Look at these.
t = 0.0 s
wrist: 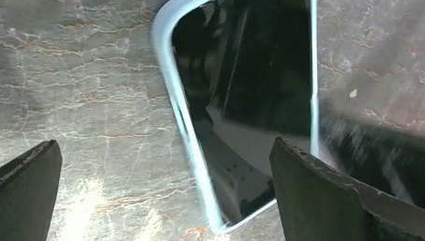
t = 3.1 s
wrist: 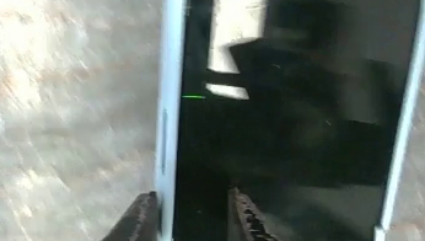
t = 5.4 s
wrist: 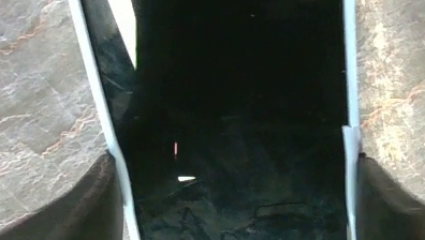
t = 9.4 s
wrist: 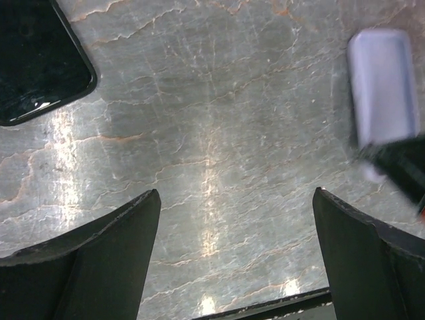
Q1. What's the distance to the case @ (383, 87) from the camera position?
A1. 304 mm

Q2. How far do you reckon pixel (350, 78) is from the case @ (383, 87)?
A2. 49 mm

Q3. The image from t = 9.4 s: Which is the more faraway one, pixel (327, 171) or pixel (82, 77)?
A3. pixel (327, 171)

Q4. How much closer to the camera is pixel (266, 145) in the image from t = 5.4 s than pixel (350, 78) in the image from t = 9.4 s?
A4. 150 mm

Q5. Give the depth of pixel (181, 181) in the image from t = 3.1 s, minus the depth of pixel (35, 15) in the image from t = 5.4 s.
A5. 21 mm

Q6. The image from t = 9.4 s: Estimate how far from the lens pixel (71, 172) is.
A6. 232 mm

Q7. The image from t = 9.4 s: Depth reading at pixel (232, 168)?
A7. 271 mm

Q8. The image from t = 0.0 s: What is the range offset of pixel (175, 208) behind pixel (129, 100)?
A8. 59 mm

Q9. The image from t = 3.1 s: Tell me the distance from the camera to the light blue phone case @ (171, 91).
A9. 157 mm

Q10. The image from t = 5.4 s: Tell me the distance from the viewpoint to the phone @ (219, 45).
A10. 131 mm

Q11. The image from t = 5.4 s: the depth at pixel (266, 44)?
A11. 130 mm

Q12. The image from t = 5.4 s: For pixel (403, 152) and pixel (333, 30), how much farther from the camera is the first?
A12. 21 mm

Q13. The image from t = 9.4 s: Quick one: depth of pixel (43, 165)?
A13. 226 mm

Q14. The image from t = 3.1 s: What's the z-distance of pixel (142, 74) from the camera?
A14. 162 mm

